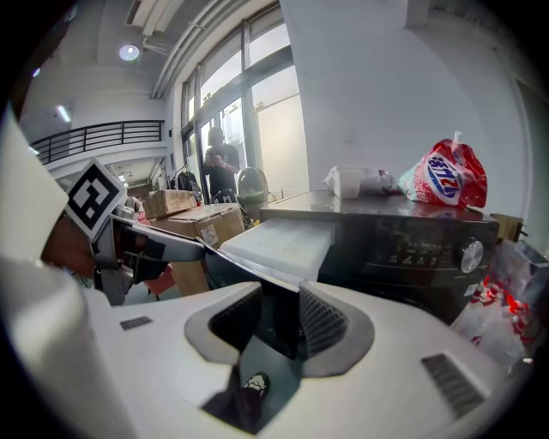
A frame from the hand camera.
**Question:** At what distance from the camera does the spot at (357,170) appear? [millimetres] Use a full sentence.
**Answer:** The spot at (357,170) lies at roughly 309 millimetres from the camera.

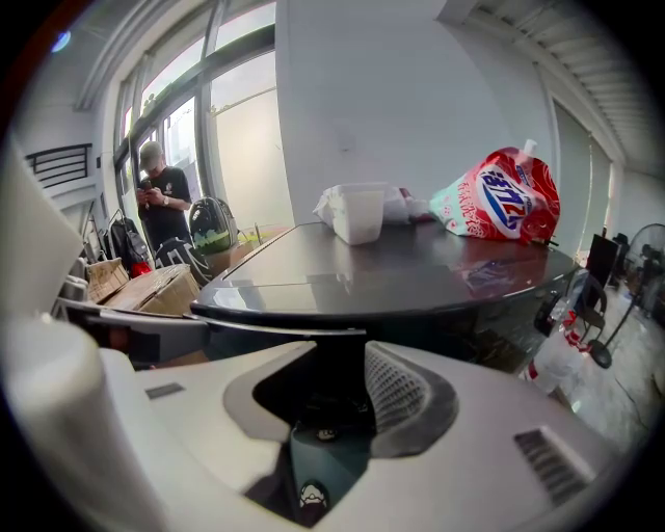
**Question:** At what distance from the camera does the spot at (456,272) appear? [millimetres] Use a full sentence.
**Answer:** The spot at (456,272) lies at roughly 133 millimetres from the camera.

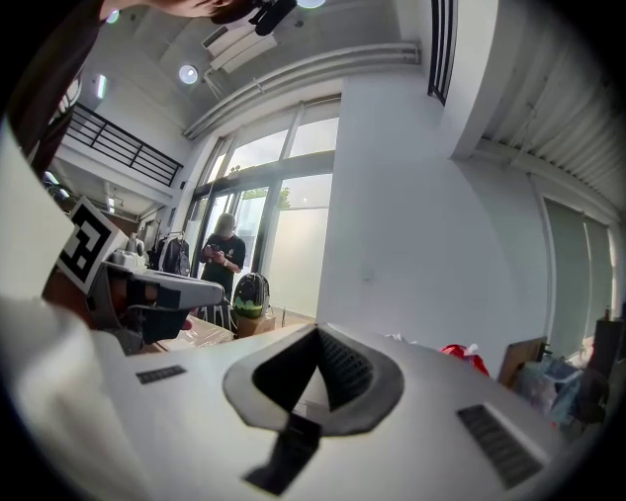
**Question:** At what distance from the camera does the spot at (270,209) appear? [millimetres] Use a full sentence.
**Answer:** The spot at (270,209) lies at roughly 1945 millimetres from the camera.

